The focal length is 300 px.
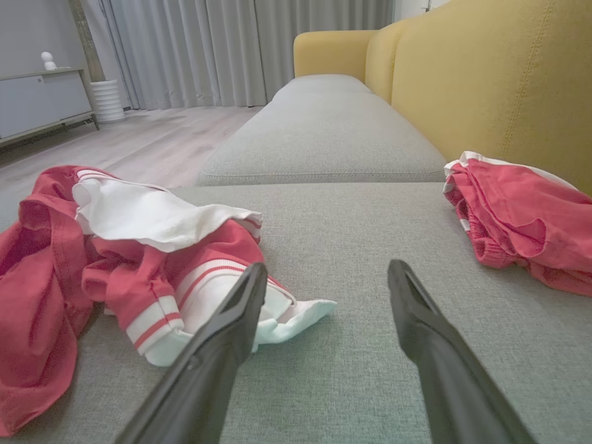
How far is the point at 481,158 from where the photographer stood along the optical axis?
0.292 meters

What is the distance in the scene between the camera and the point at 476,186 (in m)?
0.262

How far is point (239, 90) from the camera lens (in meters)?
3.590

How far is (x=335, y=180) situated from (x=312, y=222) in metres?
0.299

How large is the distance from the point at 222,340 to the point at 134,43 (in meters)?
4.229

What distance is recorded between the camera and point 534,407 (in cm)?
14.3

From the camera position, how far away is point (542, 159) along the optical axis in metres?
0.493

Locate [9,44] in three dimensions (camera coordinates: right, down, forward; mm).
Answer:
(-2064, -1279, 2336)

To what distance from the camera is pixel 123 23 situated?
3.360 meters

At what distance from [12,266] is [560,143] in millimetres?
704

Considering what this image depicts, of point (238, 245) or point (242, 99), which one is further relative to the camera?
point (242, 99)

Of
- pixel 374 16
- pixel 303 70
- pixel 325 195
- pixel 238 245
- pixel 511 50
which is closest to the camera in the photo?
pixel 238 245

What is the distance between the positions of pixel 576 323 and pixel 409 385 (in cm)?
13.6

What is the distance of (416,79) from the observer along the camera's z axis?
3.342ft

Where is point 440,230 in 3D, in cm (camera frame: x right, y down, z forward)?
(14.5, 0.9, 29.4)

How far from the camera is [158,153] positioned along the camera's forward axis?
2046 mm

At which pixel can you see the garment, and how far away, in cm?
[82,271], 20.9 cm

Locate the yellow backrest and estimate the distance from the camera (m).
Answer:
(545, 81), 0.446 m

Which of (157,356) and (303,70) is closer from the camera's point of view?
(157,356)
